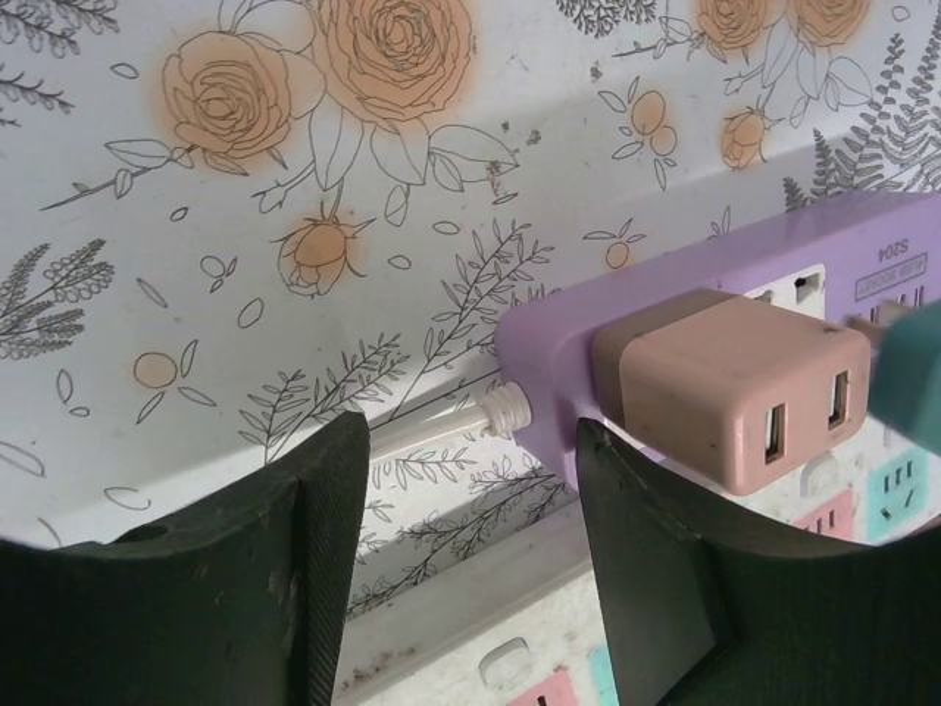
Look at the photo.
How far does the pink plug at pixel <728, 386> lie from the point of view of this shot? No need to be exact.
11 cm

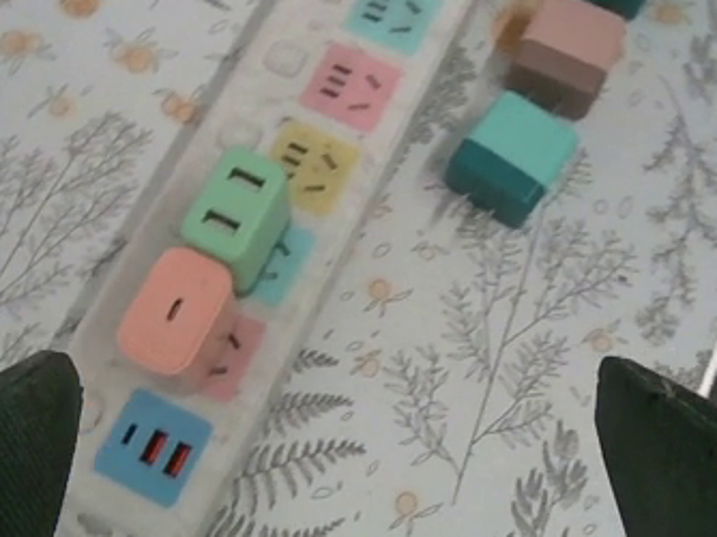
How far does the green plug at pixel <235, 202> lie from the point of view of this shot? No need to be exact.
29 cm

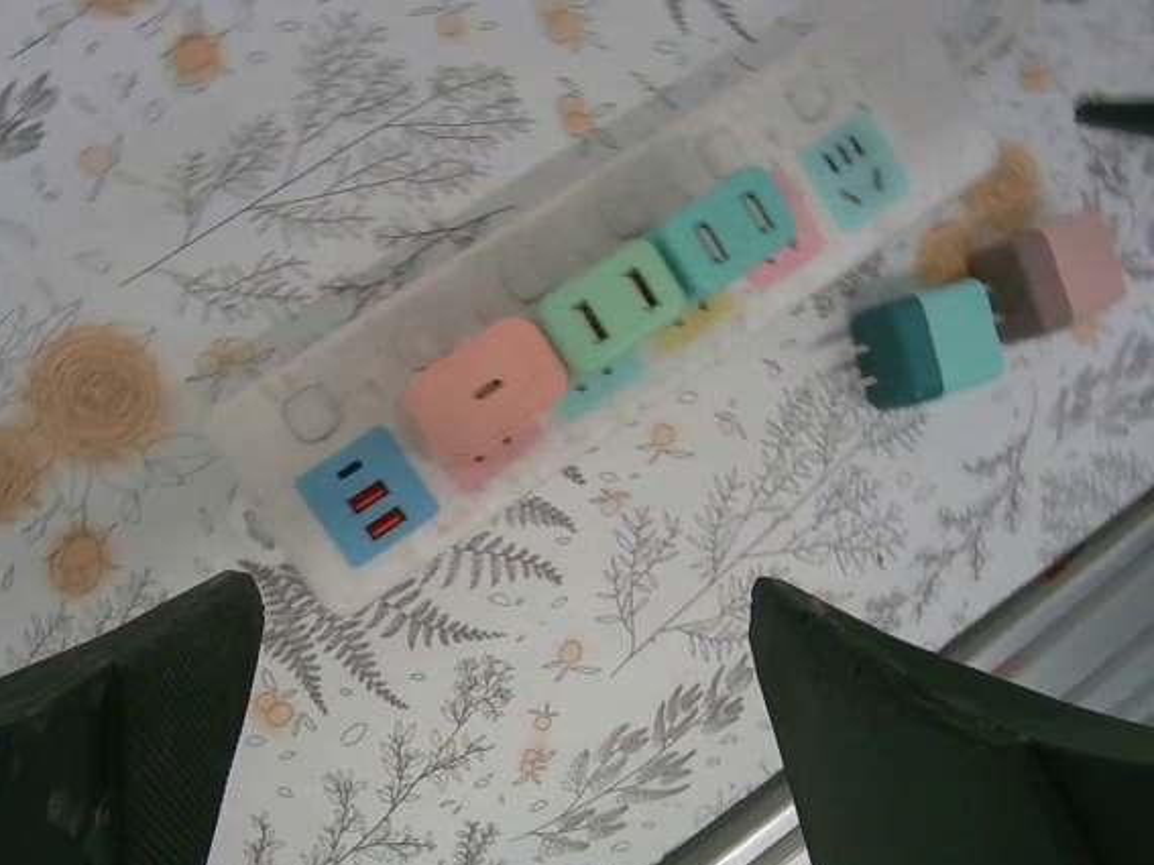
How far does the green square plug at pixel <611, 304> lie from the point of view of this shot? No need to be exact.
22 cm

